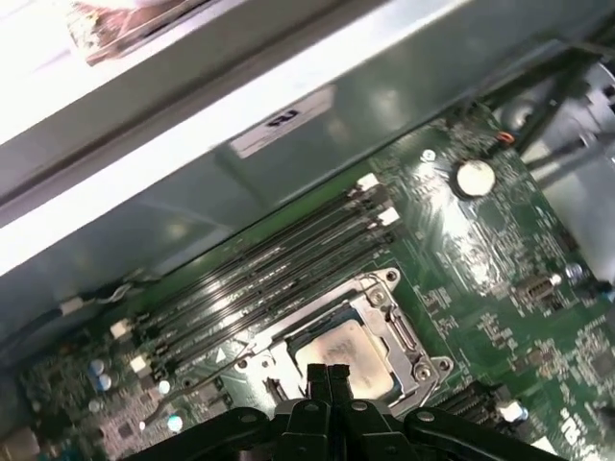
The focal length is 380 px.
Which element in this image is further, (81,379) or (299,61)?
(81,379)

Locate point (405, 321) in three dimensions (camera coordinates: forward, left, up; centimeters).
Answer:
(20.1, -5.3, -4.6)

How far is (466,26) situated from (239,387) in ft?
0.629

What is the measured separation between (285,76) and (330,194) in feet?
0.482

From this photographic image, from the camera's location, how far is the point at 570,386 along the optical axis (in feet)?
0.666

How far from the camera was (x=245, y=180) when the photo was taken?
13.2cm

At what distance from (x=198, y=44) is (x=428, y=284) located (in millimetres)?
178

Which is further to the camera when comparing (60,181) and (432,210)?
(432,210)

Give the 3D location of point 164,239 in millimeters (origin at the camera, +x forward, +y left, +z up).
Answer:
(152, 56, -2)

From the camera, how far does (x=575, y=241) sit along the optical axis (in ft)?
0.661

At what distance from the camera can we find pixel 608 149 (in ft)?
0.724

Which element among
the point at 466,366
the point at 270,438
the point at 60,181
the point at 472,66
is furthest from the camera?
the point at 466,366

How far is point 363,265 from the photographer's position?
20.8cm

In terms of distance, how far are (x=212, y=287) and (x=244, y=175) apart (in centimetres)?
10.0

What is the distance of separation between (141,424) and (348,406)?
146 millimetres

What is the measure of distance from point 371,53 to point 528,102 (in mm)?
210

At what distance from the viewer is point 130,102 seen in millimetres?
62

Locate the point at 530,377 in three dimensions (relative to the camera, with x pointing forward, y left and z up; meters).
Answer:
(0.204, -0.122, -0.077)

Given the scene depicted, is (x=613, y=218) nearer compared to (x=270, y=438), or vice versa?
(x=270, y=438)

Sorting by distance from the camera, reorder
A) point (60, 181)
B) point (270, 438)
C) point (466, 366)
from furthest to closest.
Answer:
point (466, 366)
point (270, 438)
point (60, 181)

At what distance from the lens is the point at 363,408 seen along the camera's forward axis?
11.2 cm

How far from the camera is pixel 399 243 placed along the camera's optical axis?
0.684ft

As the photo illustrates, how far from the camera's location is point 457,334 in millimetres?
206
